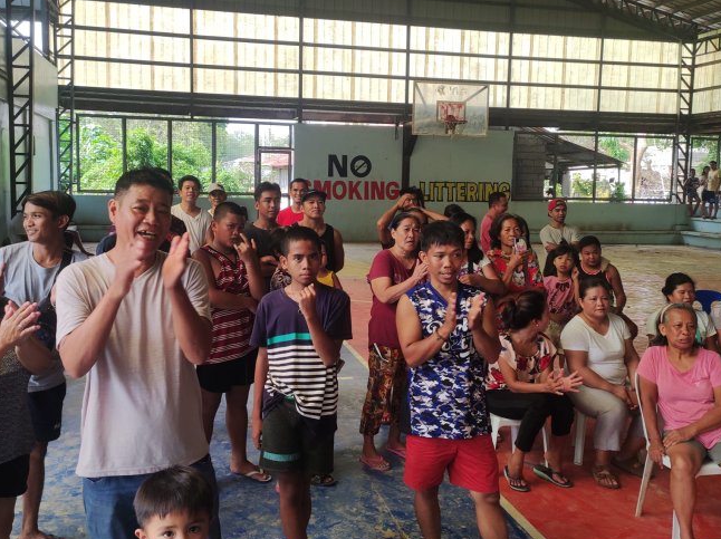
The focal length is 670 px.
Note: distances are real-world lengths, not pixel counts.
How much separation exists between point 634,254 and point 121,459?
1617 cm

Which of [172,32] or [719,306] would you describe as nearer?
[719,306]

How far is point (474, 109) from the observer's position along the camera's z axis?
54.8 feet

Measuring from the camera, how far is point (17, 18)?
1185 centimetres

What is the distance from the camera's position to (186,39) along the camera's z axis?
16.3 metres

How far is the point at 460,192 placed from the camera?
17.8 m

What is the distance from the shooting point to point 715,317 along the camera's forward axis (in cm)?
454

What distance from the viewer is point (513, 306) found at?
391cm

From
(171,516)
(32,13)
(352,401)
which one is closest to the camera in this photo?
(171,516)

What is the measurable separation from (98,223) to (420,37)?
9.65 metres

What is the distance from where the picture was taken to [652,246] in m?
19.1

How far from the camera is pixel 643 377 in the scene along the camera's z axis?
134 inches

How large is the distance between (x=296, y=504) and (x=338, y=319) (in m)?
0.73

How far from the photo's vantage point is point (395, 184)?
17427 mm

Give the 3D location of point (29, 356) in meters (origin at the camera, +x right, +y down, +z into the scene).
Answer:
(-1.03, 0.27, 2.07)

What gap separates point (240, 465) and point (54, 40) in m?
14.1

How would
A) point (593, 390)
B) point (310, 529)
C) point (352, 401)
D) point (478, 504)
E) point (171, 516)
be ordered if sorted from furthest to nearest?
point (352, 401)
point (593, 390)
point (310, 529)
point (478, 504)
point (171, 516)

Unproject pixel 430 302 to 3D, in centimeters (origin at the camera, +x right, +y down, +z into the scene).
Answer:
(28, 13, 271)

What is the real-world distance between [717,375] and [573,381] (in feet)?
2.34

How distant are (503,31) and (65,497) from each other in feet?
57.8

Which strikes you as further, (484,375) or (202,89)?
(202,89)

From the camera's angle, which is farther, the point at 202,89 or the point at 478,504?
the point at 202,89

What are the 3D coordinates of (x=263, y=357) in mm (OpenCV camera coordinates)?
(-435, 394, 3014)
